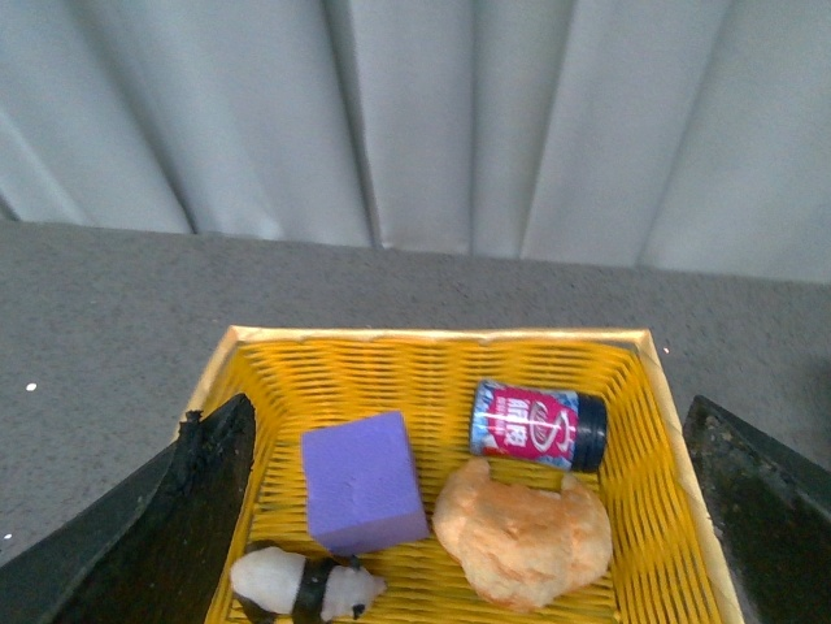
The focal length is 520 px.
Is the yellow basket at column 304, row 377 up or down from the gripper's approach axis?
down
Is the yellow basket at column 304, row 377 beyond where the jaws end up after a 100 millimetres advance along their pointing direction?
yep
